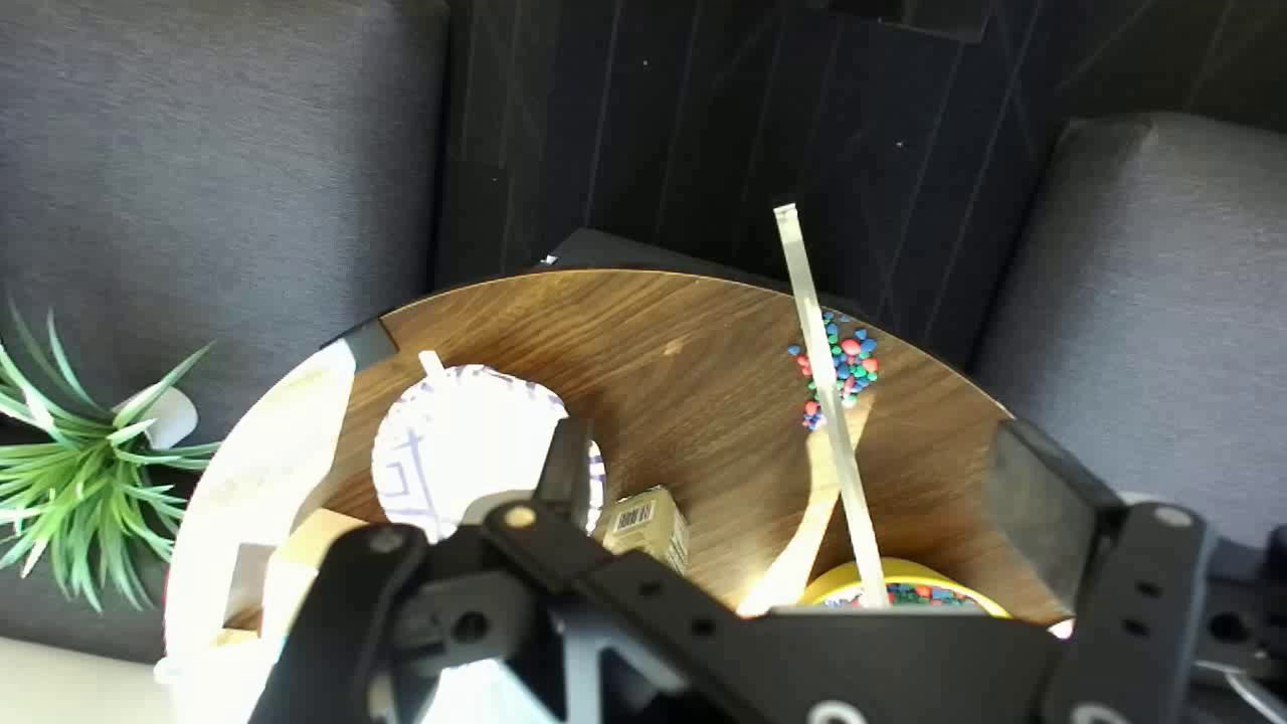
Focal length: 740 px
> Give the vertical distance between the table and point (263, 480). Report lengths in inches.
0.0
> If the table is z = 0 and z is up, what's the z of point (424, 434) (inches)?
0.8
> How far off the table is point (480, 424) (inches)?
0.8
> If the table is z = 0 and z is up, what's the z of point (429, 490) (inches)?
0.8
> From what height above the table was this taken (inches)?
17.5
